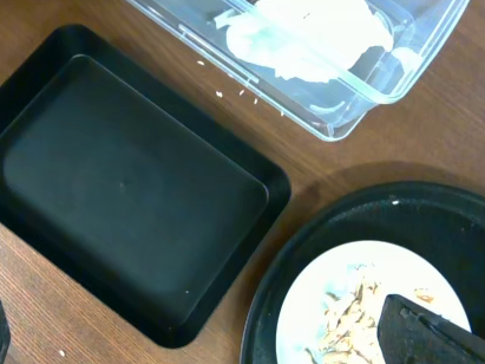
lateral move to align with the shallow black tray at pixel (142, 197): 5.3 cm left
TCP approach distance the shallow black tray at pixel (142, 197): 25.8 cm
